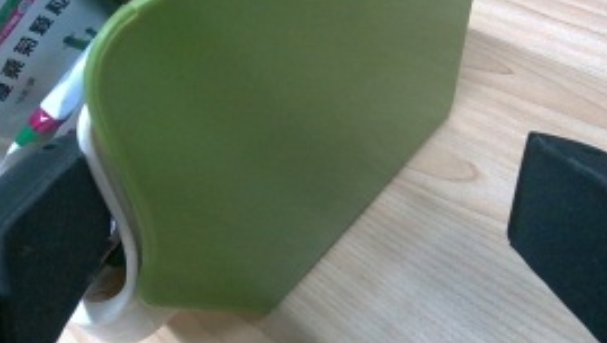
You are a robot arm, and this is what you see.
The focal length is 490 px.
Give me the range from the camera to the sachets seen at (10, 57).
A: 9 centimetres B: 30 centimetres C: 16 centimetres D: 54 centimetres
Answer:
C
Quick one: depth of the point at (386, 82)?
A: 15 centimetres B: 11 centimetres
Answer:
A
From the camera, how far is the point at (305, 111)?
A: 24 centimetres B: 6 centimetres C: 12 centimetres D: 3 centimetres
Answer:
C
